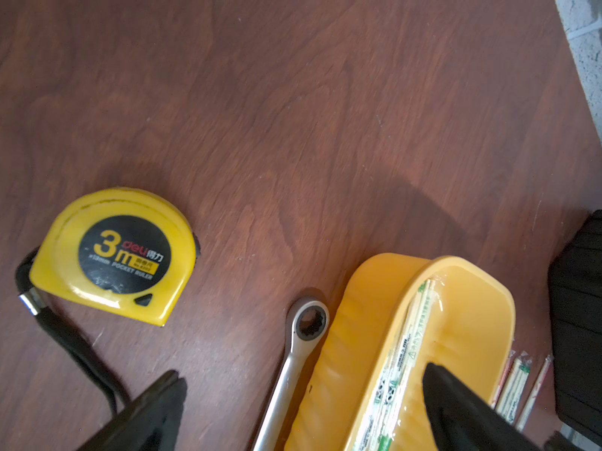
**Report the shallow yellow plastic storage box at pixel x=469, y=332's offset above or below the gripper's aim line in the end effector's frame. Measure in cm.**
down by 9.5cm

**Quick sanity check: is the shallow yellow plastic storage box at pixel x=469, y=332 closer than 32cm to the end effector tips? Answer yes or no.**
yes

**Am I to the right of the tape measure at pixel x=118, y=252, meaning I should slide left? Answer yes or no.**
yes

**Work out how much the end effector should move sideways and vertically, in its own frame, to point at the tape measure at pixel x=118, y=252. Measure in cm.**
left by 8.4cm and up by 2.9cm

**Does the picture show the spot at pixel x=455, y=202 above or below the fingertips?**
above

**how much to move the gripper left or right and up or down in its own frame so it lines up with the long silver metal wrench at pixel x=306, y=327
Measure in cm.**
left by 0.2cm and down by 6.3cm

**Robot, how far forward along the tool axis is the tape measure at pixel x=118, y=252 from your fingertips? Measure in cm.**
roughly 3.3cm

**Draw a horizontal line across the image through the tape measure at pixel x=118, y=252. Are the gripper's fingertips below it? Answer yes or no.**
yes

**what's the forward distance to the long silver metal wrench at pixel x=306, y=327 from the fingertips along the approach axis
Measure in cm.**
roughly 7.9cm

